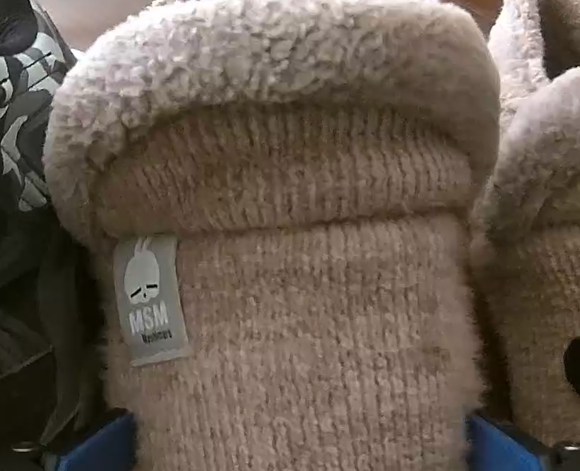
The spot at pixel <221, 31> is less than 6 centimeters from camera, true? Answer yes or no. No.
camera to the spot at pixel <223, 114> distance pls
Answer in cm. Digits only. 10.9
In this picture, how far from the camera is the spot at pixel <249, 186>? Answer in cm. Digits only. 11.5
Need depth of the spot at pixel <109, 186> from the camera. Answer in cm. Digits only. 11.7
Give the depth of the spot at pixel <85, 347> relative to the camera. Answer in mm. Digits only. 141
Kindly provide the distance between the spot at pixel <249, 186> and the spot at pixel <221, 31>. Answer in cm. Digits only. 3.4
